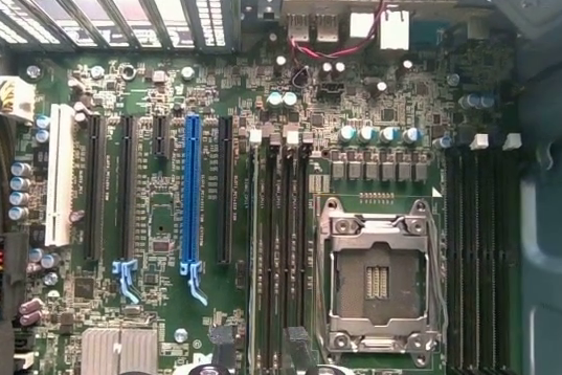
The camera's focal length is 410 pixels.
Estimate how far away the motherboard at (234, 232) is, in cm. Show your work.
Physical span ~ 29.9 cm
Endpoints: (30, 236), (506, 229)
Apparent span = sqrt((506 - 30)**2 + (236 - 229)**2) = 476 px
Depth = focal length * physical span / apparent span = 410 * 29.9 / 476 = 25.8 cm
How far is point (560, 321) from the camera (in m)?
0.228
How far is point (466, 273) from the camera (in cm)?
25.5
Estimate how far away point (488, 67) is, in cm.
26.7
